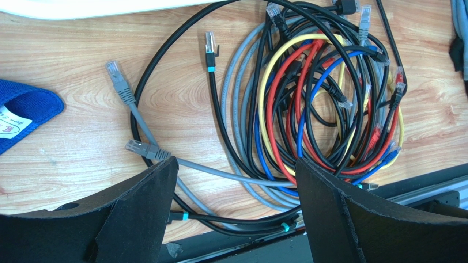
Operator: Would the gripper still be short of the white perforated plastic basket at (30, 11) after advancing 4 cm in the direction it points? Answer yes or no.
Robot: Yes
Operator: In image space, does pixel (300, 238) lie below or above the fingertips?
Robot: In the frame, pixel (300, 238) is below the fingertips.
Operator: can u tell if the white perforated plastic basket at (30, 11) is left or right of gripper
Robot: Hmm, left.
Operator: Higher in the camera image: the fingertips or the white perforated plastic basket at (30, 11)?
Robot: In the camera image, the white perforated plastic basket at (30, 11) appears higher than the fingertips.
